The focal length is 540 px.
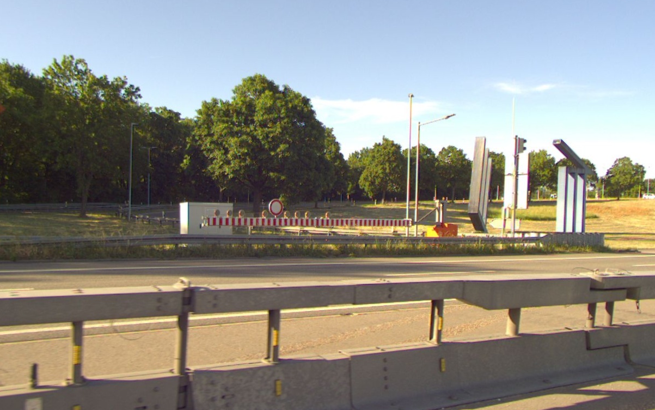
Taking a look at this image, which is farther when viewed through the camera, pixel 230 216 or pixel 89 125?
pixel 89 125

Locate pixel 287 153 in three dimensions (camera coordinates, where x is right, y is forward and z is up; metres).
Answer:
(-3.61, 46.88, 4.29)

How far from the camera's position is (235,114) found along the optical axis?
158 ft

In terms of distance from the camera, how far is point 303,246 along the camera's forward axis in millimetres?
19496

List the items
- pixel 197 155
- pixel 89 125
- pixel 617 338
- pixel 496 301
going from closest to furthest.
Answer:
pixel 496 301, pixel 617 338, pixel 89 125, pixel 197 155

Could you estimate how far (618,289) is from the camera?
5856 millimetres

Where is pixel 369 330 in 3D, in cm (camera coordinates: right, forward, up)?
(46, 606, -135)

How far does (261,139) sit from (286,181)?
4220mm

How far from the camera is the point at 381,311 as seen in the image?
714 cm

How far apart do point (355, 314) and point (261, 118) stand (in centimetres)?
4204

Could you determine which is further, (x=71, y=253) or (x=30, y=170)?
(x=30, y=170)

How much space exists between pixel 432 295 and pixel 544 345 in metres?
1.49

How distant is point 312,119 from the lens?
160 feet

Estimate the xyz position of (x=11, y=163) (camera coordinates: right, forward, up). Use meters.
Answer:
(-39.04, 62.19, 4.99)

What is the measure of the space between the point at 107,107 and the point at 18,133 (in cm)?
1522

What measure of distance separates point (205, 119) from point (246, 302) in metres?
49.3

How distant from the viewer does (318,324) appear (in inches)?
241

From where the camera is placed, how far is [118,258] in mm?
14199

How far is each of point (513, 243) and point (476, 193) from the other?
150 feet

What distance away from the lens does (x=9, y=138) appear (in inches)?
2125

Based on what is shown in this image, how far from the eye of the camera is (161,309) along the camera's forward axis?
3083 mm

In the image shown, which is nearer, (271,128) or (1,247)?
(1,247)

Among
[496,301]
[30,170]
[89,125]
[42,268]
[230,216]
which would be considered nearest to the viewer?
[496,301]
